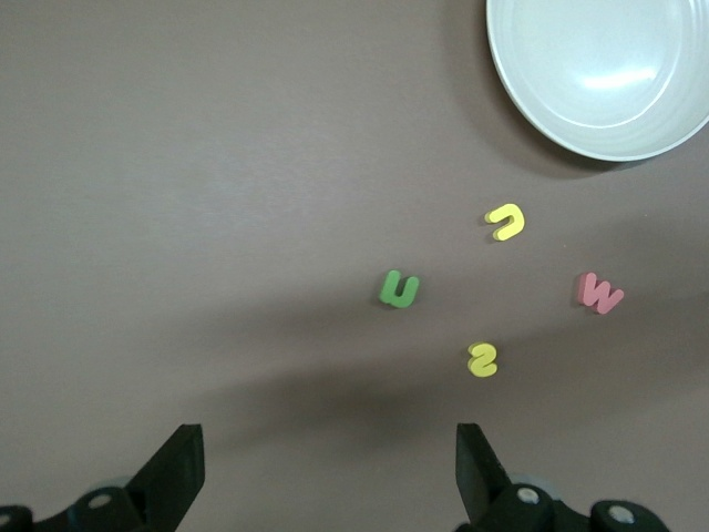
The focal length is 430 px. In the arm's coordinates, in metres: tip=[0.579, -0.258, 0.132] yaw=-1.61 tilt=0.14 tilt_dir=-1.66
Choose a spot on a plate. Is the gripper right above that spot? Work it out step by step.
Plate: pixel (606, 74)
Where the gripper would land: (315, 341)
Gap right in the picture: about 0.219 m
Gap up in the picture: about 0.190 m
Picture right, in the arm's axes = (cos(yaw), sin(yaw)) = (cos(-1.61), sin(-1.61)) = (-0.039, -0.999)
Picture up, in the arm's axes = (-sin(yaw), cos(yaw)) = (0.999, -0.039)
Move = gap right * picture right + gap up * picture up = 0.219 * (-0.039, -0.999) + 0.190 * (0.999, -0.039) = (0.181, -0.226) m
Goal = tip + move = (0.579, -0.258) + (0.181, -0.226) = (0.760, -0.484) m
Distance to move = sqrt(0.181^2 + (-0.226)^2) = 0.290 m
Lined up (within 0.02 m)? 0.290 >= 0.02, so no
